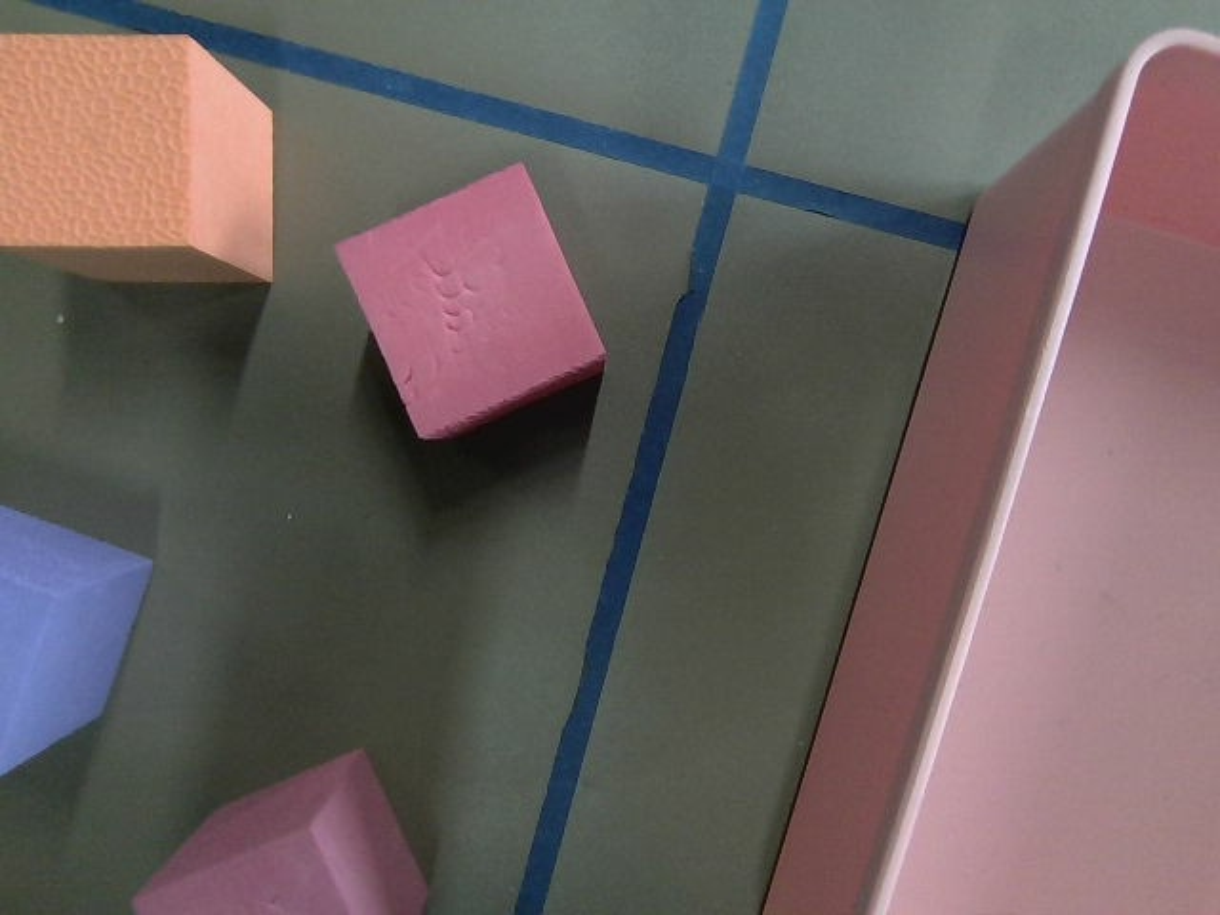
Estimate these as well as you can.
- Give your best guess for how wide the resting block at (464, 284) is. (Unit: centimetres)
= 5.7
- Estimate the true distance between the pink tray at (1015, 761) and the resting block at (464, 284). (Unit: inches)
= 9.8
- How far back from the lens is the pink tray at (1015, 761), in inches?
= 12.2
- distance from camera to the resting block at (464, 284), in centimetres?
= 24.4
